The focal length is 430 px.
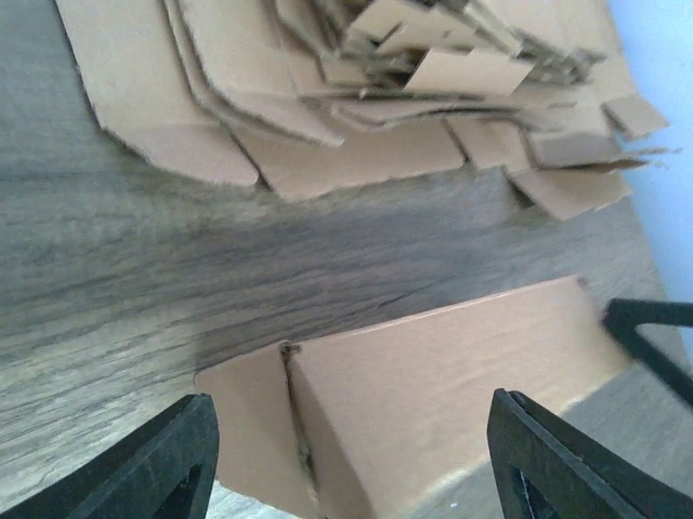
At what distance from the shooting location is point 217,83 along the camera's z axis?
213mm

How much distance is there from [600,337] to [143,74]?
25.8cm

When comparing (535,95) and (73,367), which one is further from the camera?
(535,95)

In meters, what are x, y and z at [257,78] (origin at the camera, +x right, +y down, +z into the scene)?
(-0.052, -0.102, 0.234)

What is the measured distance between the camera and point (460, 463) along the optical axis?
12.4 cm

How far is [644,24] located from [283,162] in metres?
0.538

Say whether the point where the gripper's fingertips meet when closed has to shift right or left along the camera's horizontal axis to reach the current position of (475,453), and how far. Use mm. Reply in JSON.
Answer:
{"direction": "right", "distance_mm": 38}

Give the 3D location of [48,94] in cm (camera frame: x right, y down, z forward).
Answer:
(-13.4, -7.5, 18.5)

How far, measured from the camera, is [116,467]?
0.061 meters

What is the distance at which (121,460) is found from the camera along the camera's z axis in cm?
6.3

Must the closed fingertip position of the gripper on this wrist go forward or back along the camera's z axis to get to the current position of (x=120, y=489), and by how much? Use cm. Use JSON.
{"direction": "back", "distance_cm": 3.7}

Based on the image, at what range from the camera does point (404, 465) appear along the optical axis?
115mm

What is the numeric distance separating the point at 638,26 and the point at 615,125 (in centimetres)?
13.7

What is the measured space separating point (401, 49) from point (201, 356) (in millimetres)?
209

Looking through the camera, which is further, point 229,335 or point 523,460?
point 229,335

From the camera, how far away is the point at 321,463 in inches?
4.56

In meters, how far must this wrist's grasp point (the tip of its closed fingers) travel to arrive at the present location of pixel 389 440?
0.028

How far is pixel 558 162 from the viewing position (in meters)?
0.396

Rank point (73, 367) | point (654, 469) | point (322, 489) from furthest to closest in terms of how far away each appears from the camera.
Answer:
1. point (654, 469)
2. point (73, 367)
3. point (322, 489)

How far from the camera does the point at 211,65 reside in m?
0.215

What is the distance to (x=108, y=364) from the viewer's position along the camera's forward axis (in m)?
0.175

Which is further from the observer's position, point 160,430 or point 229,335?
point 229,335

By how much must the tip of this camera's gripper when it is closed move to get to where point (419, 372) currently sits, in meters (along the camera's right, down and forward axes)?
(0.022, 0.001, 0.042)

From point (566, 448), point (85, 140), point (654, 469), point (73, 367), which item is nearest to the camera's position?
point (566, 448)

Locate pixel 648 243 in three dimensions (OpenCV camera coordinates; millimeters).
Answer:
(363, -24, 512)

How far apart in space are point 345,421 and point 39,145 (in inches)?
6.84

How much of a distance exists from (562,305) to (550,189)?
0.206m
